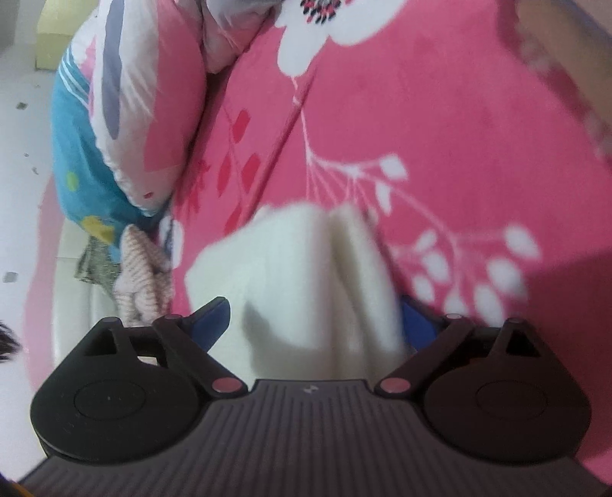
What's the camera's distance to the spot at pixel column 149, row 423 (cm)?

About 3.9 cm

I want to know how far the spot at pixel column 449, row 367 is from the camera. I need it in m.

About 0.067 m

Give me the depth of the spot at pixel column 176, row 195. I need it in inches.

About 22.0 in

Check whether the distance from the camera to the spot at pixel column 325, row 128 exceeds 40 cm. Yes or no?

No

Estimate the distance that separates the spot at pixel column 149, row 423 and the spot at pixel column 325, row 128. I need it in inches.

About 8.6 in

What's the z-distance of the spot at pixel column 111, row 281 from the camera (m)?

About 0.841 m

